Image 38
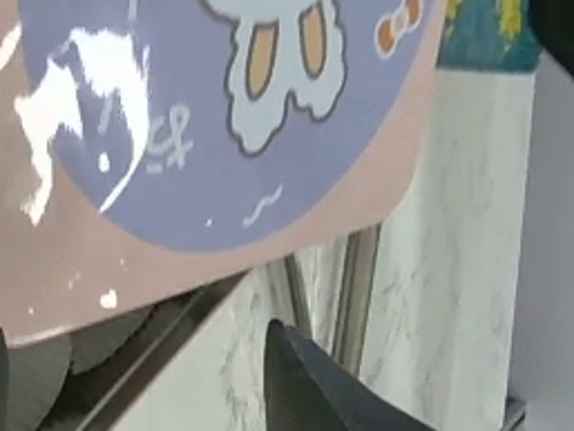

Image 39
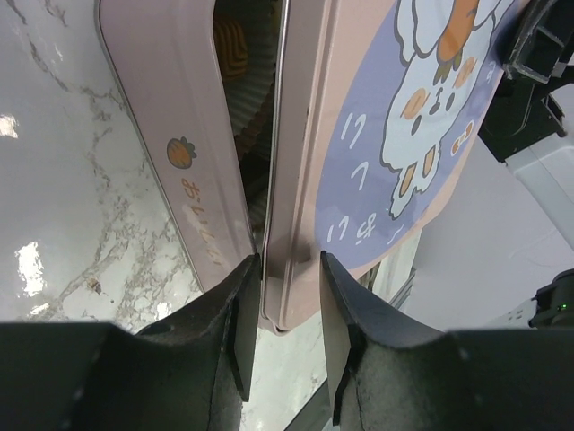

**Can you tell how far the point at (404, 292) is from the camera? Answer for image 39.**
Roughly 0.826m from the viewpoint.

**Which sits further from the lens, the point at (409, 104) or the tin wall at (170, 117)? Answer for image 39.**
I think the point at (409, 104).

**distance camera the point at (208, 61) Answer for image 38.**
That's 0.215m.

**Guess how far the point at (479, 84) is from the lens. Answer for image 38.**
About 0.679m from the camera.

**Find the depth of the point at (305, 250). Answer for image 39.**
Roughly 0.147m from the viewpoint.

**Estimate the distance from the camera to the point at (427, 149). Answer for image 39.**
Somewhere near 0.198m.

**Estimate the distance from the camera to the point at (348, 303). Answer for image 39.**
Roughly 0.090m.

